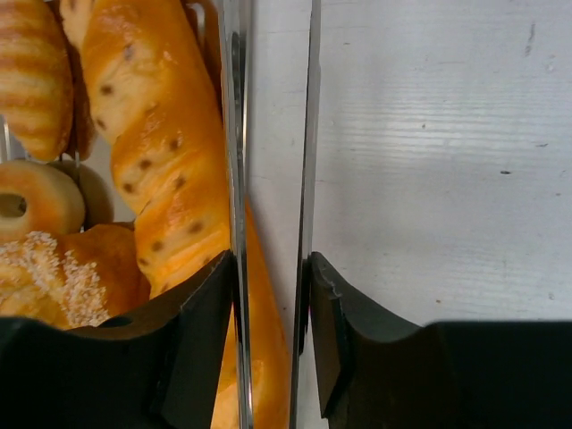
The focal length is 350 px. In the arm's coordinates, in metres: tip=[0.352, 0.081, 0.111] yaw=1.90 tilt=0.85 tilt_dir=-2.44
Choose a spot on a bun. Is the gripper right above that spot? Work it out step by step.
Bun: at (40, 198)
Where the gripper would land: (330, 229)
Error right in the picture ~ -0.232 m
Error up in the picture ~ 0.016 m
Picture right, in the arm's axes = (cos(yaw), sin(yaw)) = (cos(1.90), sin(1.90)) = (-0.323, 0.946)
Picture up, in the arm's axes = (-sin(yaw), cos(yaw)) = (-0.946, -0.323)
Move = error right * picture right + error up * picture up = -0.232 * (-0.323, 0.946) + 0.016 * (-0.946, -0.323) = (0.060, -0.225) m
Target = tip + move = (0.352, 0.081) + (0.060, -0.225) = (0.412, -0.144) m
Length of the move = sqrt(0.060**2 + (-0.225)**2) = 0.233 m
Lined up (within 0.02 m)? 0.233 >= 0.02, so no
